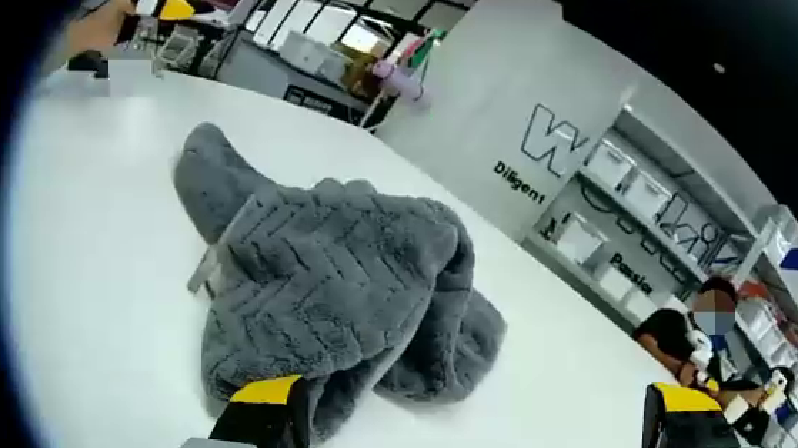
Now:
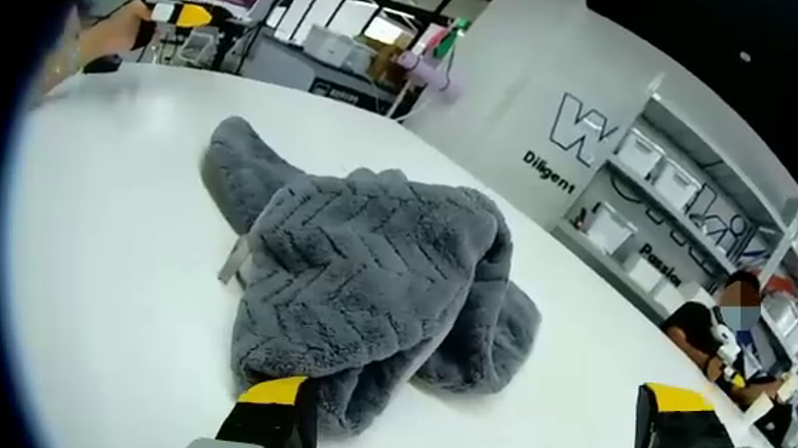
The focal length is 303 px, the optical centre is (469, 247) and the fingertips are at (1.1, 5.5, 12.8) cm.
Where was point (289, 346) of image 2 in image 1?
[257, 357]
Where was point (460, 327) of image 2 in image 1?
[422, 336]
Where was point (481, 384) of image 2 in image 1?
[444, 392]
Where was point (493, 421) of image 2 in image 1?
[458, 429]
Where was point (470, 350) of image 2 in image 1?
[431, 359]
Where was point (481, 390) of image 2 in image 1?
[444, 398]
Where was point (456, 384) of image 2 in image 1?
[418, 392]
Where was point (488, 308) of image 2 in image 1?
[450, 318]
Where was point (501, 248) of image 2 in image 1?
[463, 259]
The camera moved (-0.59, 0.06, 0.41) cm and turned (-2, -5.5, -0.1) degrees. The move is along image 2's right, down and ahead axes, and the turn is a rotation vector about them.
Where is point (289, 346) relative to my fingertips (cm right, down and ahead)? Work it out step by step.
Same point in image 1: (257, 357)
Lens distortion: too large to triangulate
Depth by eye ≈ 10.6 cm
Right of the camera ≈ -7.6 cm
Down from the camera ≈ 4.1 cm
Offset = (right, down, depth) − fingertips = (-7.6, 4.1, 10.6) − (1.1, 5.5, 12.8) = (-8.7, -1.4, -2.2) cm
Between the fingers? no
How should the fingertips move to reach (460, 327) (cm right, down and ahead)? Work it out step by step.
Same point in image 1: (422, 336)
Lens distortion: small
Corrected for the turn = (422, 336) rotated by (2, 5.5, 0.1) degrees = (452, 324)
Parallax in x = 452 − 460 = -8 px, too small to triangulate
Depth by eye ≈ 19.4 cm
Right of the camera = (x − centre x) × depth ÷ focal length = (460 − 469) × 19.4 ÷ 303 = -0.6 cm
Down from the camera = (y − centre y) × depth ÷ focal length = (327 − 247) × 19.4 ÷ 303 = 5.1 cm
Offset = (right, down, depth) − fingertips = (-0.6, 5.1, 19.4) − (1.1, 5.5, 12.8) = (-1.7, -0.4, 6.6) cm
Between the fingers? no
